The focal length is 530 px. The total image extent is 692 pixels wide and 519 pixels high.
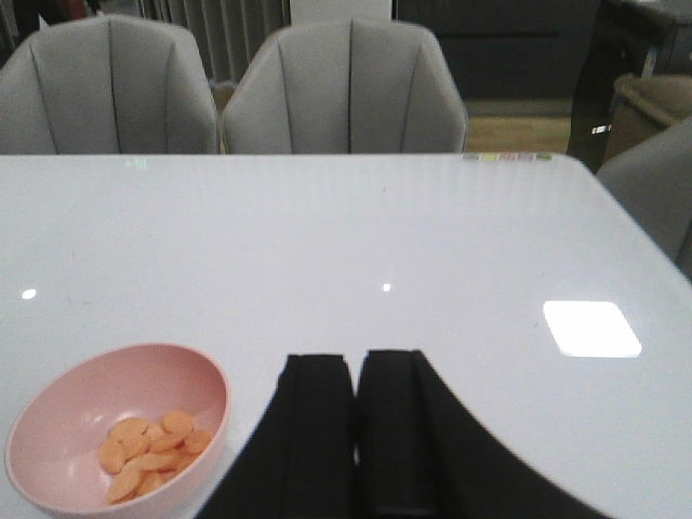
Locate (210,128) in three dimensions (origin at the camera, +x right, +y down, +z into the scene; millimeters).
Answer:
(-257, -231, 1035)

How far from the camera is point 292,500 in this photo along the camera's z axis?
69 mm

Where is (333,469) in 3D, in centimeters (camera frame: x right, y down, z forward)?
(-0.1, 3.1, 7.5)

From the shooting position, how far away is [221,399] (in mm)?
376

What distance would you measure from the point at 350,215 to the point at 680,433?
41.6 cm

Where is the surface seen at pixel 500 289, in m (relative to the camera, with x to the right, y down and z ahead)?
(0.161, 0.043, 0.546)

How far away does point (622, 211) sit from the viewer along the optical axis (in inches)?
26.66

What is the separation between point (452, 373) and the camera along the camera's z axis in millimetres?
446

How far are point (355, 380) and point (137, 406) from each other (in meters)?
0.165

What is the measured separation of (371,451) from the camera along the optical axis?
0.079 metres

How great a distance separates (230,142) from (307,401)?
1.004m

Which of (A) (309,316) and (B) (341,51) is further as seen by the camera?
(B) (341,51)

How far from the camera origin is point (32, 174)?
821 mm

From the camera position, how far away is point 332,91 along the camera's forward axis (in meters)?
1.095

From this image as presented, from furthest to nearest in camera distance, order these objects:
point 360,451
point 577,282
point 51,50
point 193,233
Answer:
point 51,50 → point 193,233 → point 577,282 → point 360,451

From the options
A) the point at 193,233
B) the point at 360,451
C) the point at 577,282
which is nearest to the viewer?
the point at 360,451

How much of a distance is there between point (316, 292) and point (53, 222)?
380 mm

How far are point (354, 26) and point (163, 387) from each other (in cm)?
90.0

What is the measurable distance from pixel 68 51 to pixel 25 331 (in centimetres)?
79.8

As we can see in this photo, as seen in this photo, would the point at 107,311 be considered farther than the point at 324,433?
Yes

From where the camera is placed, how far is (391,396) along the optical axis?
9.2 centimetres

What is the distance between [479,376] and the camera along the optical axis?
17.43 inches

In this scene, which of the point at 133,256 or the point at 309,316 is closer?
the point at 309,316
